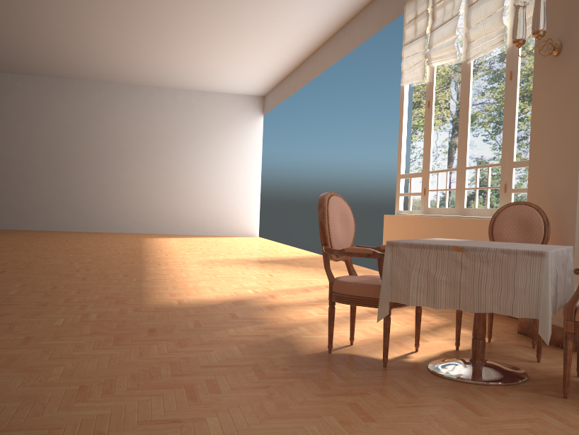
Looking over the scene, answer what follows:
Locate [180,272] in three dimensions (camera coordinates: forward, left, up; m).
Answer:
(7.67, 1.32, -0.67)

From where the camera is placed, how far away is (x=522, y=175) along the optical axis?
17.4ft

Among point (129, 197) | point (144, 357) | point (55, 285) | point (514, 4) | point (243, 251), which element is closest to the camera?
point (144, 357)

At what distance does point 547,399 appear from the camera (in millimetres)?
2788

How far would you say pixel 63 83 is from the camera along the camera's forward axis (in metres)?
16.8

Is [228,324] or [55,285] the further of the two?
[55,285]

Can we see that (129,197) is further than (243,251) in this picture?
Yes

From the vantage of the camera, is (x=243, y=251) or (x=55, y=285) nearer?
(x=55, y=285)

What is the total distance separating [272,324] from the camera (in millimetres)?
4414

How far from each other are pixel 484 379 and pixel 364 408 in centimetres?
79

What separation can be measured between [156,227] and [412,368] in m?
14.7

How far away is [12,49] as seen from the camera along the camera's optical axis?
13842 mm

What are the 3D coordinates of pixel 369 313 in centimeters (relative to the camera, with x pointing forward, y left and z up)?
(505, -65, -78)

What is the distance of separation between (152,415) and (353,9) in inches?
340

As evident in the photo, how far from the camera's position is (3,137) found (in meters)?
16.5

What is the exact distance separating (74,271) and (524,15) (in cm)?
550

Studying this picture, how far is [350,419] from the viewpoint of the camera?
8.04 ft

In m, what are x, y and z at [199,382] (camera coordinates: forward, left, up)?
(2.91, 0.41, -0.76)

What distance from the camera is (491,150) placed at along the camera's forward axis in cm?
580

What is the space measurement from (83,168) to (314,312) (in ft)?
43.7

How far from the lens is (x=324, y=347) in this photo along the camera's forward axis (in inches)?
147

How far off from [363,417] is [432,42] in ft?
17.7

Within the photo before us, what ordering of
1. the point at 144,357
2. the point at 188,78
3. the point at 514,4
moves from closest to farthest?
the point at 144,357, the point at 514,4, the point at 188,78
